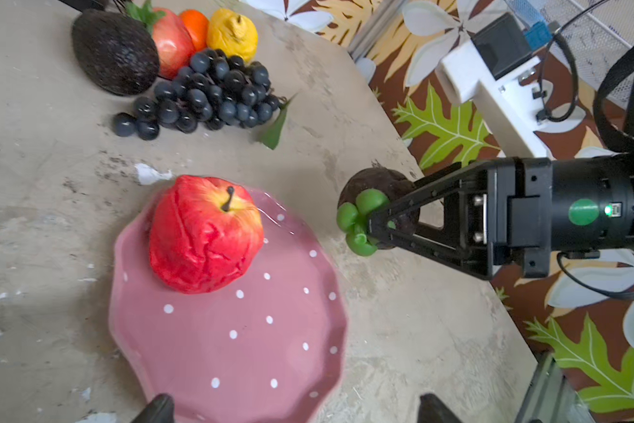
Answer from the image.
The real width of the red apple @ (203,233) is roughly 7.2 centimetres.
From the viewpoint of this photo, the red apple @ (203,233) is 18.8 centimetres away.
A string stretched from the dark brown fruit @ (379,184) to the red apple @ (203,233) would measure 13.0 centimetres.
